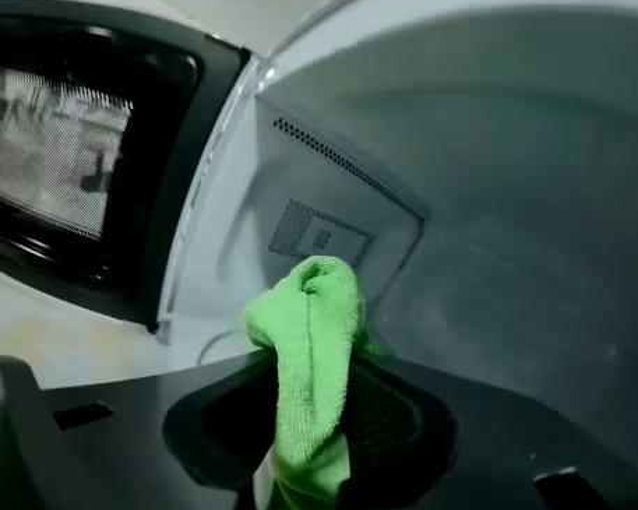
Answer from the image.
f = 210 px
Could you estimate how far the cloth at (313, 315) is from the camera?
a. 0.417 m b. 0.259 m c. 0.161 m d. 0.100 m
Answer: d
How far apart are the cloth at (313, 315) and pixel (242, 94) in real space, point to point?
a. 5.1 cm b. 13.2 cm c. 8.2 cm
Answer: b
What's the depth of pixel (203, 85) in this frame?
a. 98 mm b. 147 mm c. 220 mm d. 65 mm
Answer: a
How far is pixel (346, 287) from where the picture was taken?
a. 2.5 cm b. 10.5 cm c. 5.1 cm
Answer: b
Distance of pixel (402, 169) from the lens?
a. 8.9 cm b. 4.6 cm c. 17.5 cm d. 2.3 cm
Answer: c
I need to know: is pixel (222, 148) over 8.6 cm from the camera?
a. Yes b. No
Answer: a
